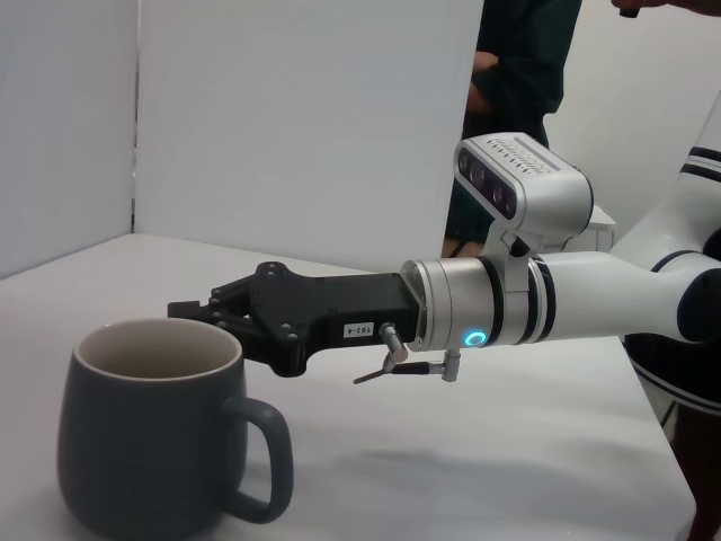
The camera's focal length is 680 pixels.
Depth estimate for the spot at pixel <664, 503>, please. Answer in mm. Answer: About 426 millimetres
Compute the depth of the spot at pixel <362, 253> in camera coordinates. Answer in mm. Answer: About 835 millimetres
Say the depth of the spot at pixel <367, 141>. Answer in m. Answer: About 0.795 metres
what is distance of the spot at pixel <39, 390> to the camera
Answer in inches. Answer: About 18.3 inches
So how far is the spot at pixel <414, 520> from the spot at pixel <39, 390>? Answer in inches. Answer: About 10.4 inches
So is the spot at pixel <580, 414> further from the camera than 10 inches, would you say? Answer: Yep
